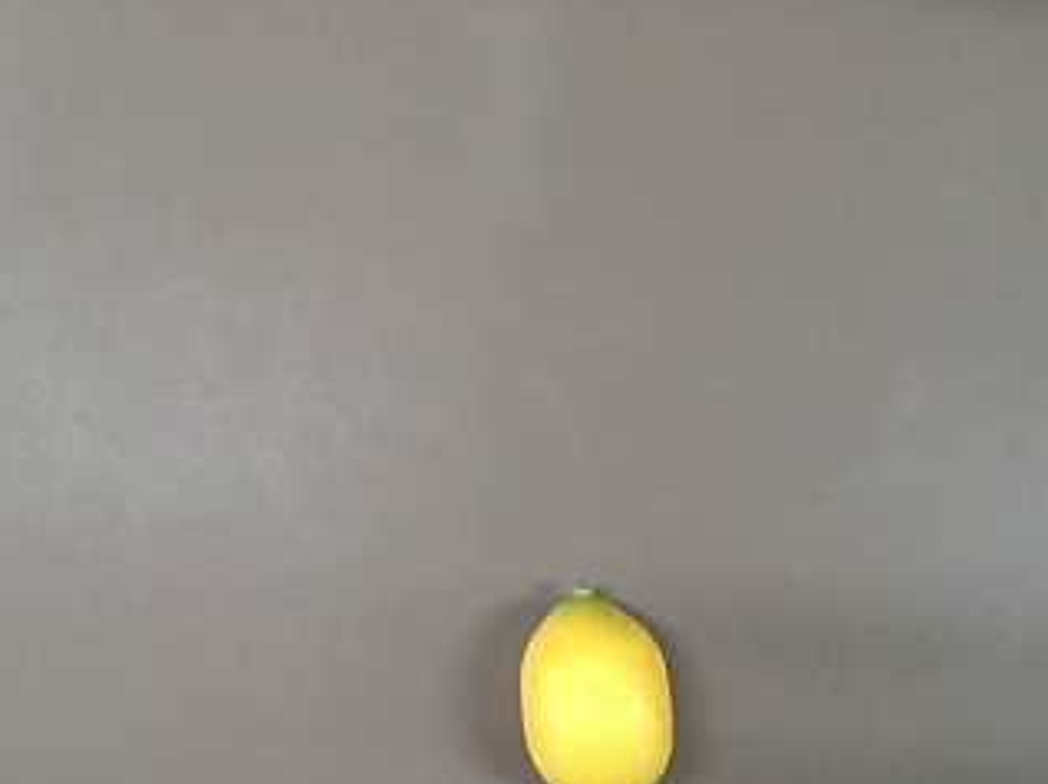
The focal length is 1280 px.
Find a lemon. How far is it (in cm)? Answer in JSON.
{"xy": [594, 663], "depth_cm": 51.8}
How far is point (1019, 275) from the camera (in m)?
0.563
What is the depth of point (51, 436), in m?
0.600
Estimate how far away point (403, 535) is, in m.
0.583
